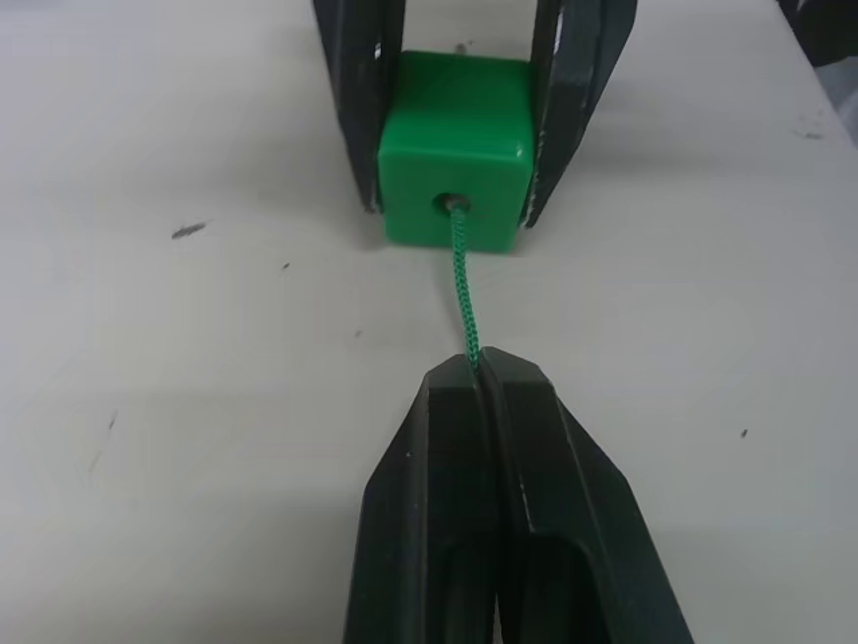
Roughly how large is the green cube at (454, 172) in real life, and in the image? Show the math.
Physical span ≈ 3.7 cm
Edge pixels: (448, 245), (465, 56)
Span in the image = √((465 - 448)² + (245 - 56)²) = 190 px
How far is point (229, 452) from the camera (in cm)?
9.2
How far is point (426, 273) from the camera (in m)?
0.112
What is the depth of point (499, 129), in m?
0.093
